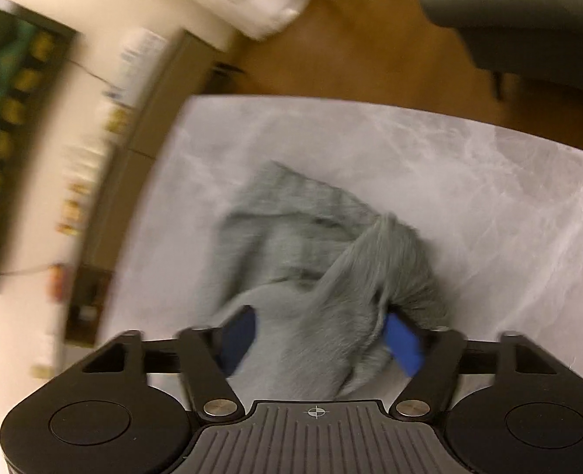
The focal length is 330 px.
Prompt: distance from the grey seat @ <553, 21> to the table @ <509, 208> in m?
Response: 0.39

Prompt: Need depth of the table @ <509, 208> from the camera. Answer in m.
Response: 0.16

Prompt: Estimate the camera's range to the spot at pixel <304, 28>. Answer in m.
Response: 1.29

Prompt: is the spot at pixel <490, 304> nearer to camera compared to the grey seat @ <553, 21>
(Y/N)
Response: Y

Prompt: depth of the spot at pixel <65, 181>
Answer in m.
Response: 1.42

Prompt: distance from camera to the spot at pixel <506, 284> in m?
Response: 0.15

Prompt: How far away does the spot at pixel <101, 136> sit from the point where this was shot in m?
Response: 1.42

